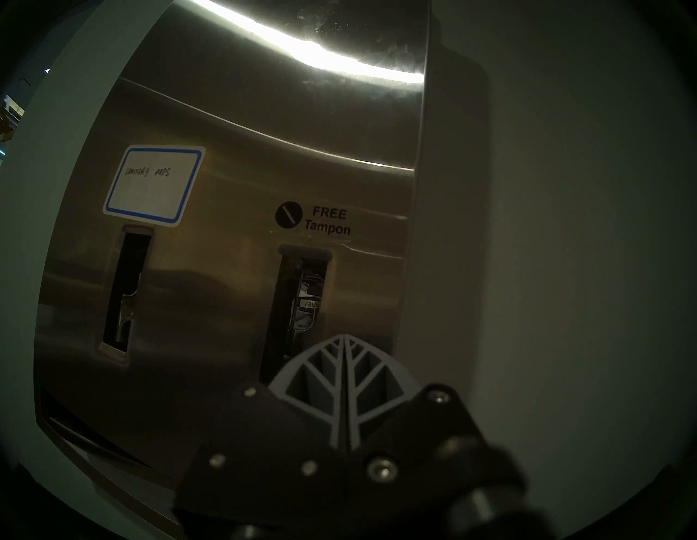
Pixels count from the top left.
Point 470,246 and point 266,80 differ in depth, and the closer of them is point 266,80.
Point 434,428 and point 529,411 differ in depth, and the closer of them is point 434,428.
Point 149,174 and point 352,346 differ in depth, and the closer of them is point 352,346.
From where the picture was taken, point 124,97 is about 0.194m away.
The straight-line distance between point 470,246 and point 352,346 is 0.222m.
